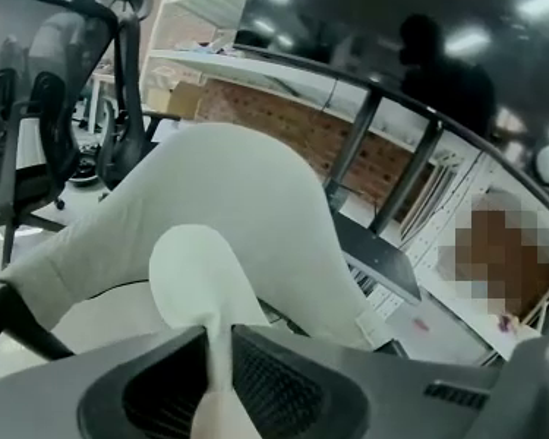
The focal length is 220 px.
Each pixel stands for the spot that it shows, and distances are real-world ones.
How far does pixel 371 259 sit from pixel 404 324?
971mm

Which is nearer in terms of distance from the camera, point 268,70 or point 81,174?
point 268,70

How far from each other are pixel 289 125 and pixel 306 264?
1.37 m

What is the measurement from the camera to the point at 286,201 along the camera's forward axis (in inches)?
13.68

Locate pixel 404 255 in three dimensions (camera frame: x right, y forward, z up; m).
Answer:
(0.419, 0.685, -0.111)

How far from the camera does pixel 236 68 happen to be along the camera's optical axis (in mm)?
918

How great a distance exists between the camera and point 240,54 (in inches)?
37.26

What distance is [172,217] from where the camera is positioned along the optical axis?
0.921ft

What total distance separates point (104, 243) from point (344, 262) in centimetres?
34.7

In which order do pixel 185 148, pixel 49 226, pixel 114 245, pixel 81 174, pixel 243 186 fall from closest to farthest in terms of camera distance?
1. pixel 114 245
2. pixel 185 148
3. pixel 243 186
4. pixel 49 226
5. pixel 81 174

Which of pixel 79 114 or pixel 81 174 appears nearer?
pixel 81 174

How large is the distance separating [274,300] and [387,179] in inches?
47.27

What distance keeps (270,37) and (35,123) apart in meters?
0.74

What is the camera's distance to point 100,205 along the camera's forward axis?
202mm

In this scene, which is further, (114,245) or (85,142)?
(85,142)

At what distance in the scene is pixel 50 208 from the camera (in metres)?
0.82

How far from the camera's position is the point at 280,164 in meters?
0.35

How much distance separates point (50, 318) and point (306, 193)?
0.39 m

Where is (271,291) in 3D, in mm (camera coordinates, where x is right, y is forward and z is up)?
(-2, 379, -127)

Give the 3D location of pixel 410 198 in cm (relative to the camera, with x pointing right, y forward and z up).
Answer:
(79.3, 124.1, 12.1)

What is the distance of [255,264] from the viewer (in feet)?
1.19

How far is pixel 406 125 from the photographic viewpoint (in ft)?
2.29

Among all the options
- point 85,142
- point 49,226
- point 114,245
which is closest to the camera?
point 114,245
